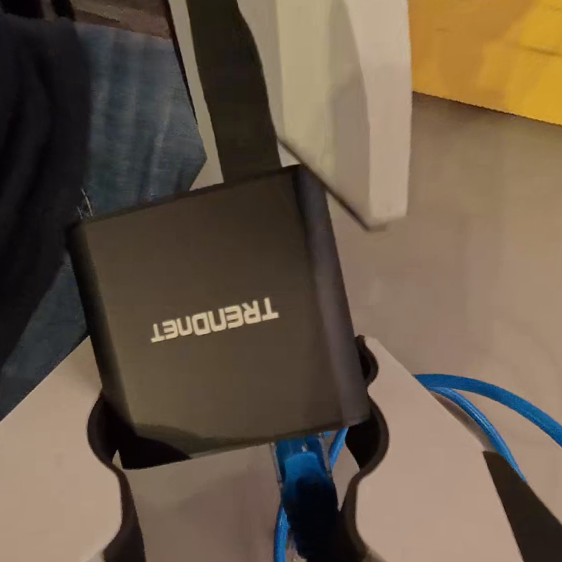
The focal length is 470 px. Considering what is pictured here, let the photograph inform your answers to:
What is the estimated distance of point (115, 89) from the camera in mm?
398

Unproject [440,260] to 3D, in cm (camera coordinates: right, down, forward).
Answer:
(10.5, -0.8, 34.2)

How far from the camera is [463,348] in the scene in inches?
12.07

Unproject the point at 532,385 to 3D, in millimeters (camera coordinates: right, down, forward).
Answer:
(151, 67, 295)

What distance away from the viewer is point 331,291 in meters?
0.10

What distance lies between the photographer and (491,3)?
0.35 metres

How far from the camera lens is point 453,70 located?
0.39 meters

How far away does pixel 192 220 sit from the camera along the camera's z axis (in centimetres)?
9.5

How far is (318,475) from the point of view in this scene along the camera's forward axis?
9.5 centimetres

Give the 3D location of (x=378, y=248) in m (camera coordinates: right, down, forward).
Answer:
(0.065, -0.017, 0.345)

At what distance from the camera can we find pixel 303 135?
0.08m

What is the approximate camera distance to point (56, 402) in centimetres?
9.3
